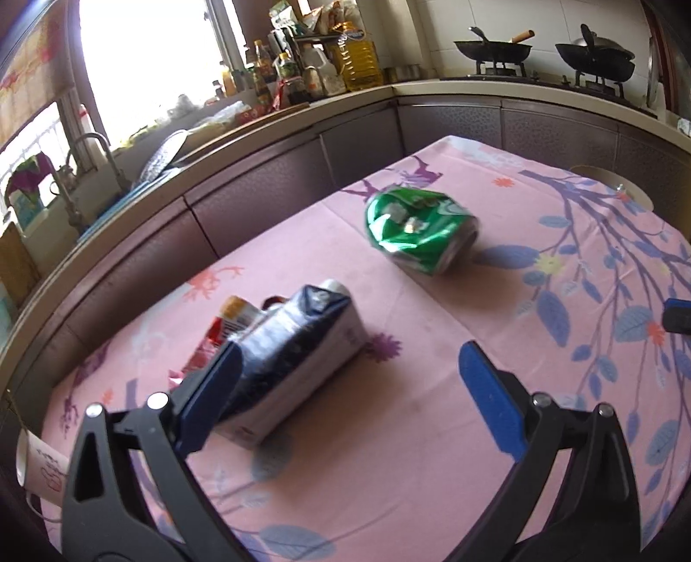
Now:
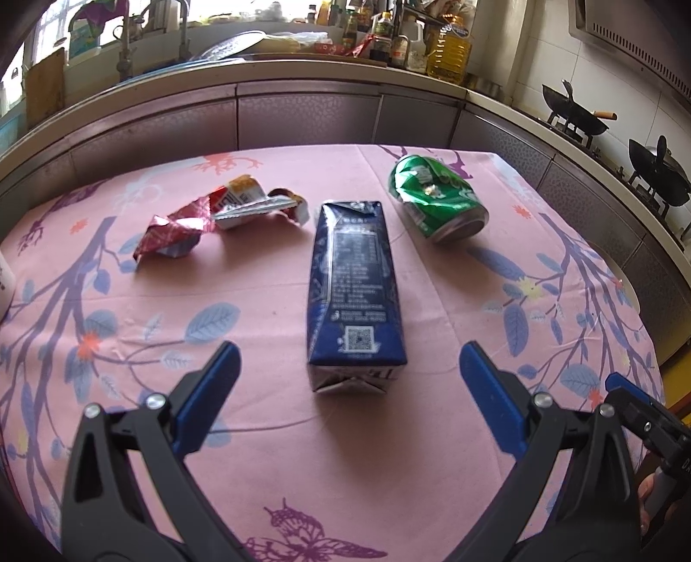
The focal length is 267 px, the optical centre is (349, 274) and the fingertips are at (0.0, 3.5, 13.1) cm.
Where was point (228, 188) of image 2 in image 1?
[222, 317]
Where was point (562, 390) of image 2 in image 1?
[621, 347]
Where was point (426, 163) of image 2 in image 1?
[393, 198]
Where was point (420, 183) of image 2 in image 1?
[397, 223]
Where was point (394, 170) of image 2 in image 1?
[367, 221]
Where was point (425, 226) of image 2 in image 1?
[423, 267]
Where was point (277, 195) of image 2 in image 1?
[271, 306]
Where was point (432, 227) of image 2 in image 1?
[431, 263]
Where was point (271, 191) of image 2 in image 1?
[264, 304]
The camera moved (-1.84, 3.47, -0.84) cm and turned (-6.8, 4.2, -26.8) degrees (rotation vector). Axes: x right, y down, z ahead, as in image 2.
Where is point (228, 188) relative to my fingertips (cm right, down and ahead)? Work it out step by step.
Same point in image 1: (222, 317)
Lens distortion: too large to triangulate
Estimated depth ~ 22.4 cm
Right of the camera ~ -11.4 cm
Down from the camera ~ -8.1 cm
From the fingertips = (right, down, depth) - fingertips = (-11.4, -8.1, 22.4) - (0.0, 3.5, 13.1) = (-11.4, -11.6, 9.3) cm
Would closing now pinch that exact spot? no
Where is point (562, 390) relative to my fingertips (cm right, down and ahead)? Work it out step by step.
Same point in image 1: (621, 347)
Lens distortion: too large to triangulate
Estimated depth ~ 15.4 cm
Right of the camera ~ 18.0 cm
Down from the camera ~ 9.8 cm
From the fingertips = (right, down, depth) - fingertips = (18.0, 9.8, 15.4) - (0.0, 3.5, 13.1) = (18.0, 6.3, 2.3) cm
Would closing now pinch that exact spot? no
